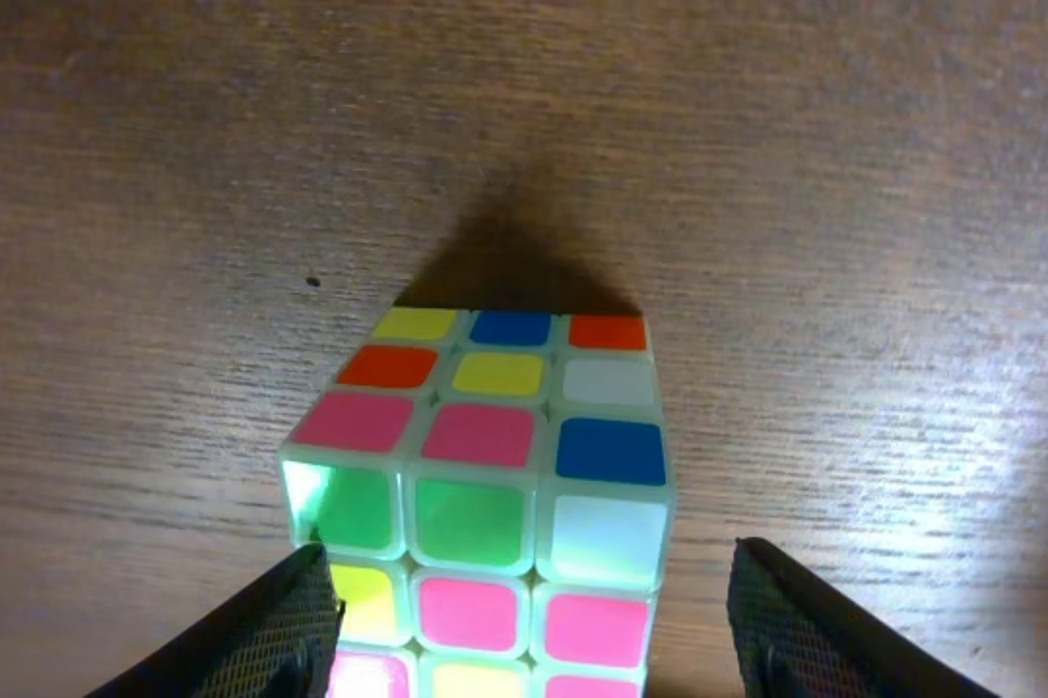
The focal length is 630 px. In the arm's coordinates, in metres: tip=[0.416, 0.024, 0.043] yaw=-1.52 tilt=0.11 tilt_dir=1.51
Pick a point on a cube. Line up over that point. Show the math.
Cube: pixel (470, 607)
Spot straight below the gripper: (533, 573)
Gap right in the picture: about -0.009 m
Gap up in the picture: about -0.006 m
Picture right, in the arm's axes = (cos(yaw), sin(yaw)) = (cos(-1.52), sin(-1.52)) = (0.051, -0.999)
Picture up, in the arm's axes = (-sin(yaw), cos(yaw)) = (0.999, 0.051)
Move = gap right * picture right + gap up * picture up = -0.009 * (0.051, -0.999) + (-0.006) * (0.999, 0.051) = (-0.006, 0.009) m
Target = tip + move = (0.416, 0.024) + (-0.006, 0.009) = (0.410, 0.033) m
Length of the move = sqrt((-0.006)^2 + 0.009^2) = 0.011 m
Lined up before the move (within 0.02 m)? 0.011 < 0.02, so yes
